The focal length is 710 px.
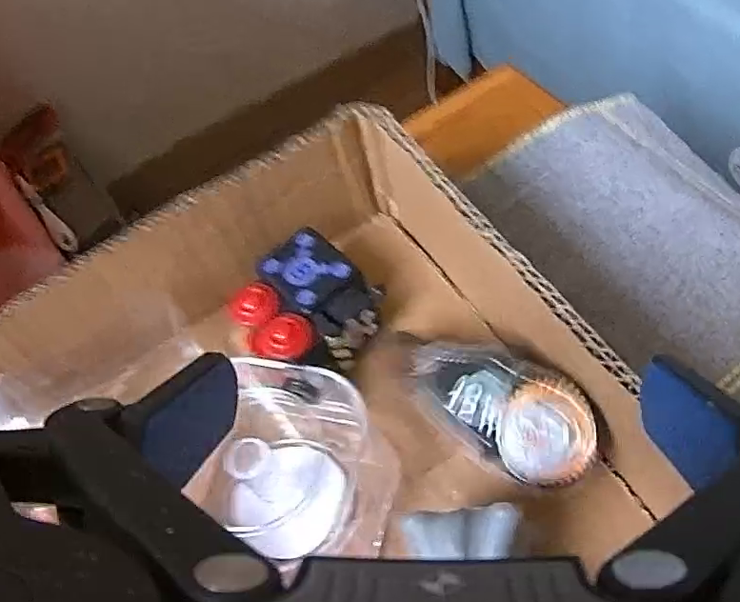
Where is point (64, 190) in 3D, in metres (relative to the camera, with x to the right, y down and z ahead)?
(-0.403, -0.131, 0.863)

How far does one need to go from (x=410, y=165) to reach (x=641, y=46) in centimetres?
51.1

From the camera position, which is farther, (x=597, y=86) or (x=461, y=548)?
(x=597, y=86)

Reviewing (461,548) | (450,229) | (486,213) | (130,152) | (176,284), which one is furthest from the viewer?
(130,152)

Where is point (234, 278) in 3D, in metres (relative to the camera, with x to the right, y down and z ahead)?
(-0.058, -0.009, 0.301)

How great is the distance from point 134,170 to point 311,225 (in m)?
0.87

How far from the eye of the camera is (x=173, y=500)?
78 mm

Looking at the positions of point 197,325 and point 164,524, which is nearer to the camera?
point 164,524

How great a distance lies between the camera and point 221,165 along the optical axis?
113.5cm

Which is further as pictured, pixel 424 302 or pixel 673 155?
pixel 673 155

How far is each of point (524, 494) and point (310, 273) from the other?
4.47 inches

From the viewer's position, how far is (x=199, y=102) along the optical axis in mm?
1065

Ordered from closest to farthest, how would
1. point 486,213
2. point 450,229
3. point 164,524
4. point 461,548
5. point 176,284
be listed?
point 164,524
point 461,548
point 450,229
point 176,284
point 486,213

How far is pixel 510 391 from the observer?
228 millimetres

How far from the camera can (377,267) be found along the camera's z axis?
0.30 meters

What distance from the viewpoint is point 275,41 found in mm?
1068

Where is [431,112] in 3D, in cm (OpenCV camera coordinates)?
(3.2, -10.0, 36.8)

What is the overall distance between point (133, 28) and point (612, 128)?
2.609ft

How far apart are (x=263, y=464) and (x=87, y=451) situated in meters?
0.17

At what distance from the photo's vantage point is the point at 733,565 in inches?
2.50

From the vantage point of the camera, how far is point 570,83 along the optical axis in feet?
2.56

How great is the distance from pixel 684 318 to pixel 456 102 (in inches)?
6.73

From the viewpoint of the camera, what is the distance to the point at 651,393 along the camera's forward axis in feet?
0.44
